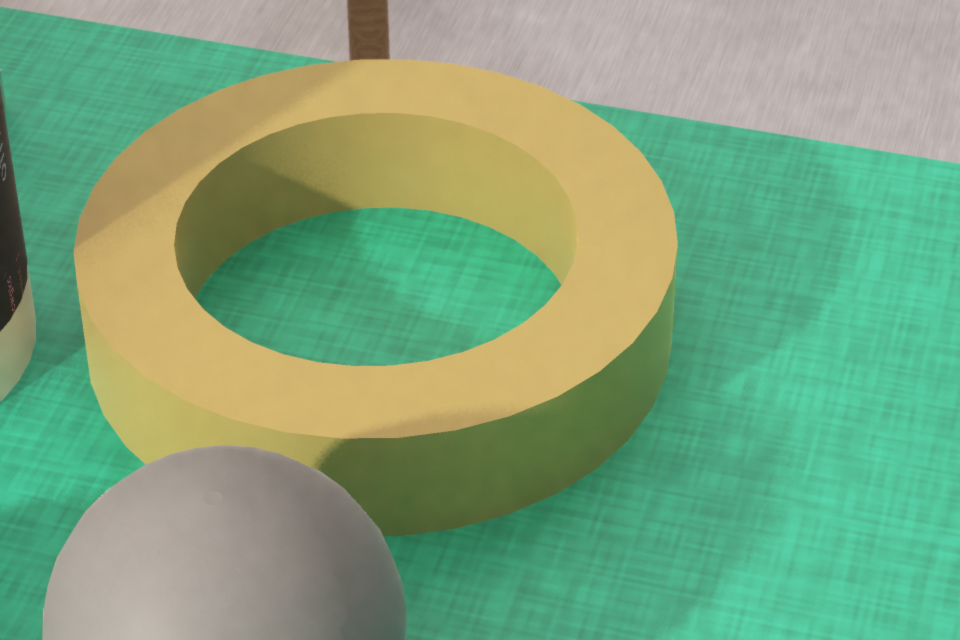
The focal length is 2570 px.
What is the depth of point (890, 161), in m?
0.539
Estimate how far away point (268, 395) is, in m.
0.449
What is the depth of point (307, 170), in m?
0.518
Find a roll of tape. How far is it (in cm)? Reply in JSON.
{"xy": [384, 154], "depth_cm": 51.9}
